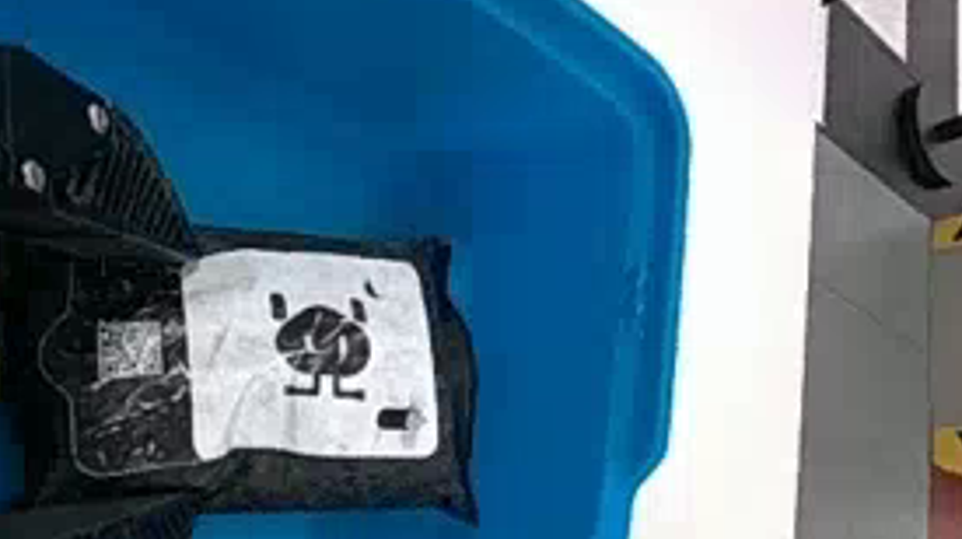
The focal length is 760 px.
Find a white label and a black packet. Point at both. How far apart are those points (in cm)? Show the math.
White label: at (309, 327), depth ~ 20.7 cm
Black packet: at (246, 383), depth ~ 19.7 cm
Offset in the image plane ~ 2.1 cm
Depth offset = 20.7 - 19.7 = 1.0 cm
Total distance = sqrt(offset in the image plane**2 + depth offset**2) = sqrt(2.1**2 + 1.0**2) = 2.3 cm
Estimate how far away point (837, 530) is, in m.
1.732
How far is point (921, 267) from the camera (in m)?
2.106
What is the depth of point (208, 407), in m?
0.191
